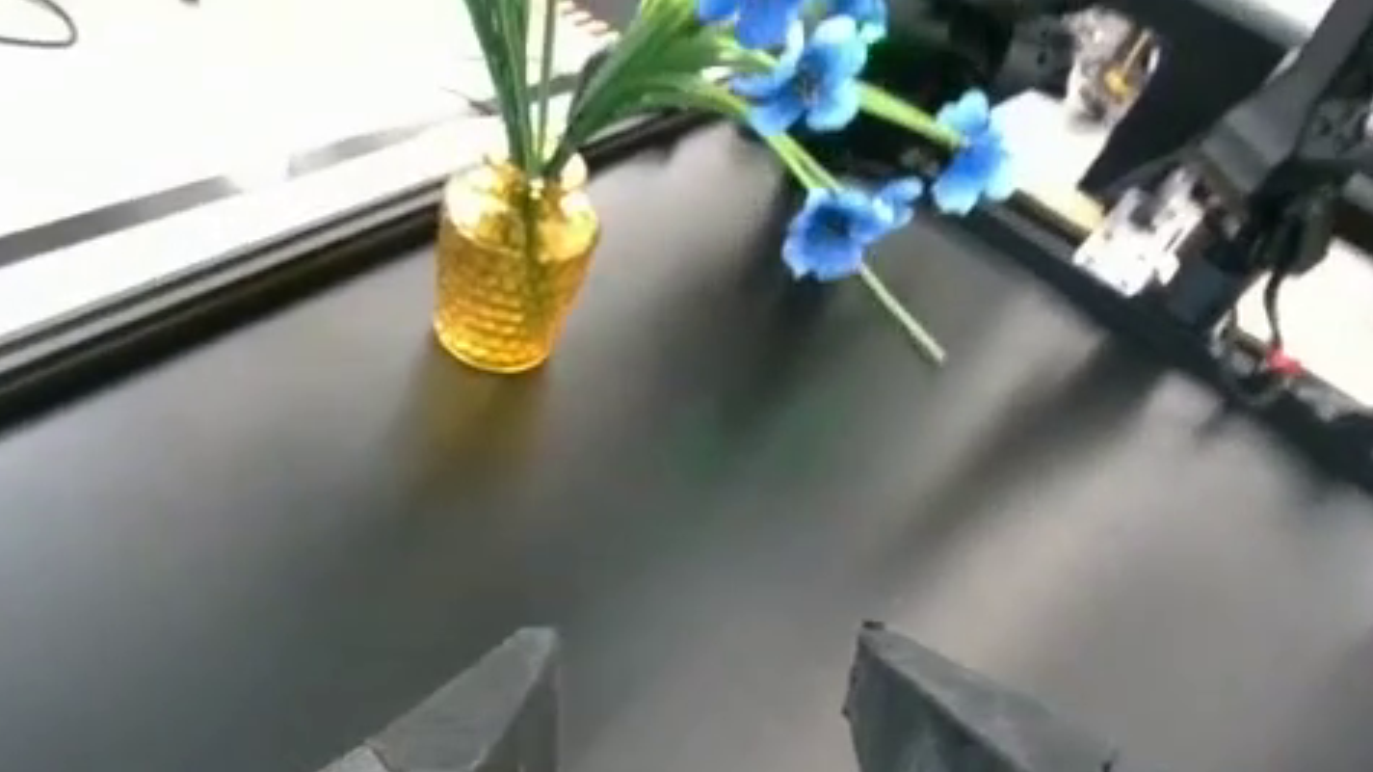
1. Any idea how wide the vase is?
approximately 6.9 cm
2. please estimate depth for the vase
approximately 41.0 cm
